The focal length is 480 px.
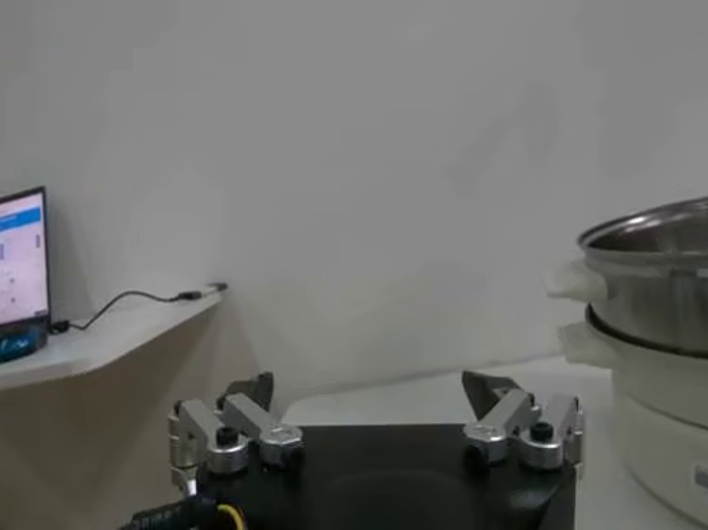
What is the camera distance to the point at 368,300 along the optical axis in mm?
773

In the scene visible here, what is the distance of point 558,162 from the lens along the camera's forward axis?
69.7 cm

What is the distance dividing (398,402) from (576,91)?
51.6cm

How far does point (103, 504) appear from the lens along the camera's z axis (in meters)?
0.911

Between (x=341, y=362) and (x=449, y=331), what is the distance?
0.612 feet

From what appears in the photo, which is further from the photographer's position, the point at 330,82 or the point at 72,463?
the point at 72,463

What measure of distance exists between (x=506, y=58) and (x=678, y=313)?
48.8 centimetres

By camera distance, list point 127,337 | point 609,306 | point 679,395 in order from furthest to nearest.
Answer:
point 127,337 > point 609,306 > point 679,395

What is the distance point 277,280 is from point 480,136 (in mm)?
391

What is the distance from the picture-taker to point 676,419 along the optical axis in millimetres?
351

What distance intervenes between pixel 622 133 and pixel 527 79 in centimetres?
15.5

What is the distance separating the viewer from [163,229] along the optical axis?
80.2 centimetres

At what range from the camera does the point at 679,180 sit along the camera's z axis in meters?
0.679

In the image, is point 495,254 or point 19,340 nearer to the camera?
point 19,340

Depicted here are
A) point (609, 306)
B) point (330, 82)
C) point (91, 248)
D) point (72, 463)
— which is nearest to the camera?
point (609, 306)

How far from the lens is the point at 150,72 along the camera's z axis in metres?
0.761

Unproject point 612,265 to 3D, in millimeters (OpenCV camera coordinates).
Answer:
(199, 1, 367)

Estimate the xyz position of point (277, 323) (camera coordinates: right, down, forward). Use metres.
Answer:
(-0.130, 0.099, 0.801)

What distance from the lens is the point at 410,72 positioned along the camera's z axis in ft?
2.316

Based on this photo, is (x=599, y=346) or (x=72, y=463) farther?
(x=72, y=463)

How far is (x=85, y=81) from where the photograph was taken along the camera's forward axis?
778mm

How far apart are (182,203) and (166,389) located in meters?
0.338

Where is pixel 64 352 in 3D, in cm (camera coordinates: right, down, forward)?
(-33.6, 10.1, 53.7)
